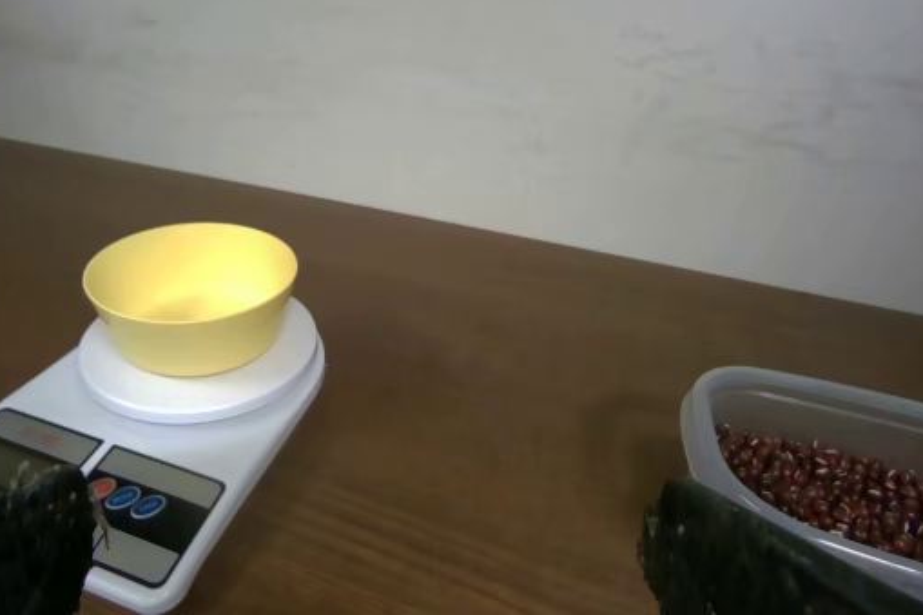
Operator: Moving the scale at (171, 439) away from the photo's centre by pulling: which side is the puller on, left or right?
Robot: left
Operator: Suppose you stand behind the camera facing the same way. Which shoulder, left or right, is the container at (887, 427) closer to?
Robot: right
